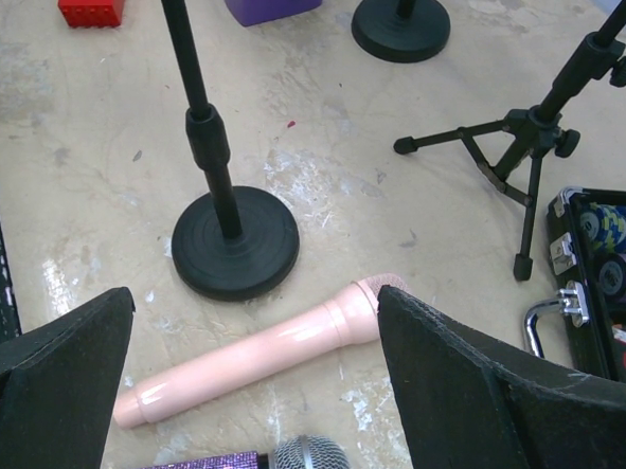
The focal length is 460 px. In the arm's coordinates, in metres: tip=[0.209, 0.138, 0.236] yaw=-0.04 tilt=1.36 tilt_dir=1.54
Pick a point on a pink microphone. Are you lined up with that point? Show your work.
Pink microphone: pixel (337, 325)
Going straight down, the gripper lands at: (263, 433)
Offset right in the image ≈ 0.055 m
Offset up in the image ≈ 0.067 m
Image right, in the arm's axes = (cos(yaw), sin(yaw)) = (cos(-0.04), sin(-0.04)) = (0.999, -0.040)
Image up, in the arm's axes = (-sin(yaw), cos(yaw)) = (0.040, 0.999)
Move = offset right · image right + offset up · image up = 0.055 · (0.999, -0.040) + 0.067 · (0.040, 0.999) = (0.058, 0.065) m
New position = tip + move = (0.209, 0.138) + (0.058, 0.065) = (0.267, 0.203) m
Length of the move = √(0.058² + 0.065²) = 0.087 m
Lined up (within 0.02 m)? 0.087 ≥ 0.02, so no
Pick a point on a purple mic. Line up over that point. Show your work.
Purple mic: pixel (306, 465)
Going straight down, the gripper lands at: (263, 433)
Offset right in the image ≈ 0.028 m
Offset up in the image ≈ -0.026 m
Image right, in the arm's axes = (cos(yaw), sin(yaw)) = (cos(-0.04), sin(-0.04)) = (0.999, -0.040)
Image up, in the arm's axes = (-sin(yaw), cos(yaw)) = (0.040, 0.999)
Move = offset right · image right + offset up · image up = 0.028 · (0.999, -0.040) + (-0.026) · (0.040, 0.999) = (0.027, -0.027) m
New position = tip + move = (0.209, 0.138) + (0.027, -0.027) = (0.236, 0.111) m
Length of the move = √(0.027² + (-0.027)²) = 0.038 m
Lined up already (within 0.02 m)? 0.038 ≥ 0.02, so no
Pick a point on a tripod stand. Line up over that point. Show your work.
Tripod stand: pixel (596, 59)
Going straight down, the gripper lands at: (263, 433)
Offset right in the image ≈ 0.212 m
Offset up in the image ≈ 0.189 m
Image right, in the arm's axes = (cos(yaw), sin(yaw)) = (cos(-0.04), sin(-0.04)) = (0.999, -0.040)
Image up, in the arm's axes = (-sin(yaw), cos(yaw)) = (0.040, 0.999)
Move = offset right · image right + offset up · image up = 0.212 · (0.999, -0.040) + 0.189 · (0.040, 0.999) = (0.219, 0.180) m
New position = tip + move = (0.209, 0.138) + (0.219, 0.180) = (0.428, 0.318) m
Length of the move = √(0.219² + 0.180²) = 0.283 m
Lined up already (within 0.02 m)? 0.283 ≥ 0.02, so no
